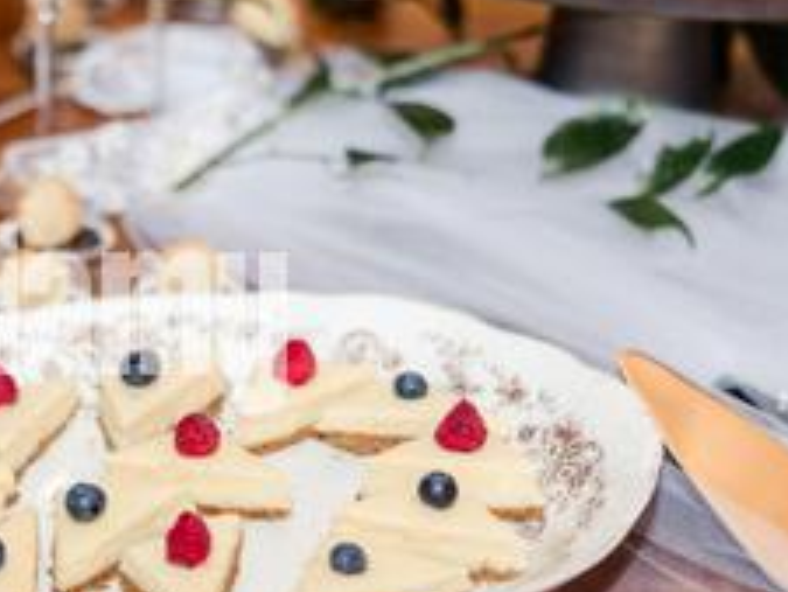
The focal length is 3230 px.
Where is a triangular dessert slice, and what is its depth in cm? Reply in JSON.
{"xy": [369, 583], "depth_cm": 114.9}
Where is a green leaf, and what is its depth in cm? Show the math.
Pixel: (586, 141)
Edges: (544, 162), (642, 120)
Size in pixels = √((642 − 544)² + (162 − 120)²) = 107 px
Actual size ≈ 4.8 cm
Distance = focal length × actual size / size in pixels = 3230 × 4.8 / 107 = 144.9 cm
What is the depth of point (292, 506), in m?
1.226
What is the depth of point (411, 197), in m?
1.414
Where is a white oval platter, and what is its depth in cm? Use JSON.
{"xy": [85, 348], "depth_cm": 130.8}
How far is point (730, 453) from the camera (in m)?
1.217
